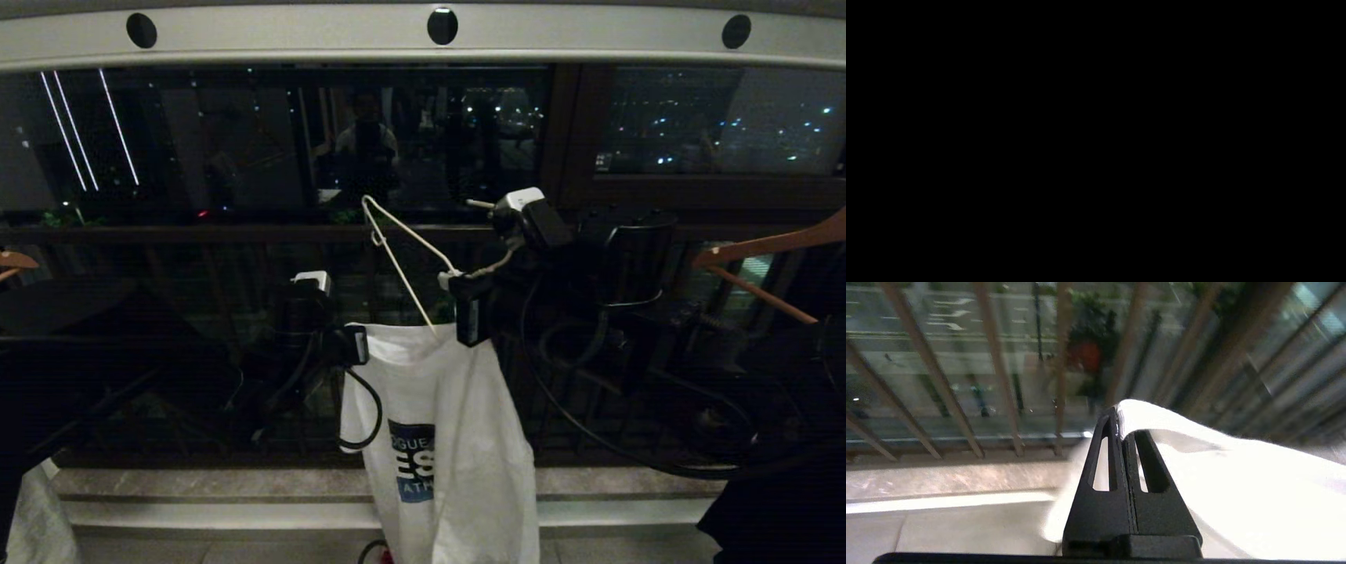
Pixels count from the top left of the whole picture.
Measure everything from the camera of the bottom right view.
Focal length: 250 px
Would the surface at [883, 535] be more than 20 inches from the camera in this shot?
Yes.
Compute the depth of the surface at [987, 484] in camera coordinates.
32.6 inches.
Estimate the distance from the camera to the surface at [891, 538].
36.1 inches.
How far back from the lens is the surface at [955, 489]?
31.8 inches.
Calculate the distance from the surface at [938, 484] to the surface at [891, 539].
13.5 inches.
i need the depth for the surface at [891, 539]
36.1 inches.
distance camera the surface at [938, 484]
31.8 inches.
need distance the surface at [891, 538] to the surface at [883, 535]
1.2 inches.
